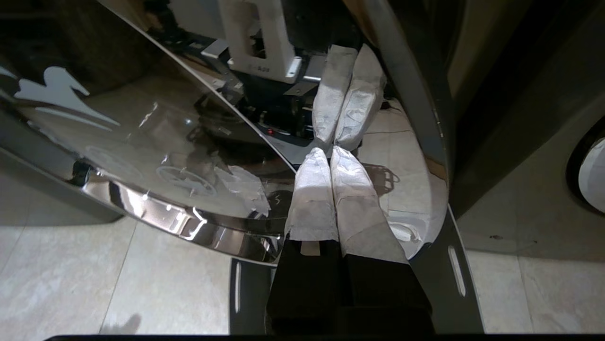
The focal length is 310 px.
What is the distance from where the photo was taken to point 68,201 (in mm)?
683

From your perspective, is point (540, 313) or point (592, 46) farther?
point (540, 313)

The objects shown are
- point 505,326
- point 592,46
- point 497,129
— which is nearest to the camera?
point 592,46

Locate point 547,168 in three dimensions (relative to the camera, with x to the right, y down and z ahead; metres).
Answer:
(0.296, -0.004, 0.366)

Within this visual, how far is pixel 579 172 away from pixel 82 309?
1022 millimetres

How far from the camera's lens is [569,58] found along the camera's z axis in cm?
25.5

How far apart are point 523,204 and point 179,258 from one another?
2.489 ft

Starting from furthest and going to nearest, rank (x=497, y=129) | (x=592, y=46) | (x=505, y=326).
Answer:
(x=505, y=326) → (x=497, y=129) → (x=592, y=46)

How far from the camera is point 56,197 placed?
0.656 m

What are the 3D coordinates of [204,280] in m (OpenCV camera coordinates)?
(-0.246, 0.270, 0.762)

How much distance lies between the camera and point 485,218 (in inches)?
20.73

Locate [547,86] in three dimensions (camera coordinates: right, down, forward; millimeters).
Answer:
(229, -80, 284)

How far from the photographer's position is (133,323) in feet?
2.389

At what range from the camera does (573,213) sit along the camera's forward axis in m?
0.449

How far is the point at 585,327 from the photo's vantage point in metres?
0.653

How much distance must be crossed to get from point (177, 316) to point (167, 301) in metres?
0.045

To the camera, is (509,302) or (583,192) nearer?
(583,192)

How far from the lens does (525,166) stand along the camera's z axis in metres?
0.376

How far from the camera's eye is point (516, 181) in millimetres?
407

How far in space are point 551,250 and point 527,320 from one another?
0.175 meters

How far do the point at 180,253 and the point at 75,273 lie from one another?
0.283m

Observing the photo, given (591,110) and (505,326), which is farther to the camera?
(505,326)

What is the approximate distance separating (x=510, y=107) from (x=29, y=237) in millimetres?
1166
